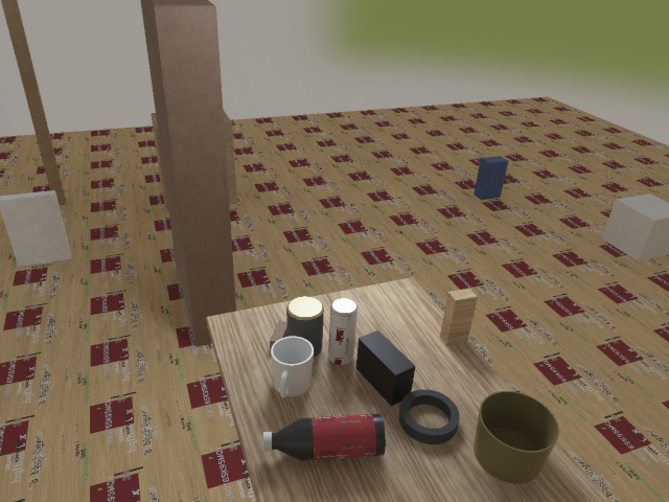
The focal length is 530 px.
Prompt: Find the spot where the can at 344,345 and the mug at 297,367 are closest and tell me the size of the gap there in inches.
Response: 2.2 in

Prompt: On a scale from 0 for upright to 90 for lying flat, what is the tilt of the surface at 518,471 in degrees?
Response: 4 degrees

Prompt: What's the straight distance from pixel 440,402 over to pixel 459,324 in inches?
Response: 7.7 in

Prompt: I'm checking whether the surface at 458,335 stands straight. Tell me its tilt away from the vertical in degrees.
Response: 0 degrees

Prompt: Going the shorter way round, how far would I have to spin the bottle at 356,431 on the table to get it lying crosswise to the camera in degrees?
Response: 6 degrees

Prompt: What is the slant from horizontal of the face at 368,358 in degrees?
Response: 90 degrees

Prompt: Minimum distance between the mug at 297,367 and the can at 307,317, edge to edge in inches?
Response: 1.0 in

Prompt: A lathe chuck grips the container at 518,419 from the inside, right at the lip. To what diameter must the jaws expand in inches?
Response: 4.7 in

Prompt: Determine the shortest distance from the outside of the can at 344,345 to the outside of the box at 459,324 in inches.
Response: 8.0 in

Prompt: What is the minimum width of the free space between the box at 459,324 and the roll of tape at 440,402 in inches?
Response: 6.3 in

